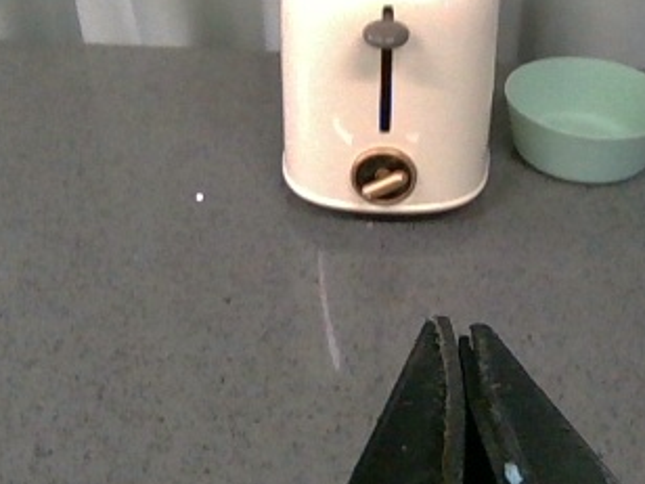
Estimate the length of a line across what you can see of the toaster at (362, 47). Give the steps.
Actual span ≈ 12.3 cm
Edge pixels: (281, 47), (495, 47)
Apparent span = 495 - 281 = 214 px
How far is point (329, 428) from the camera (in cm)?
39.7
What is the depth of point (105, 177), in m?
0.586
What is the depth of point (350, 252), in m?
0.514
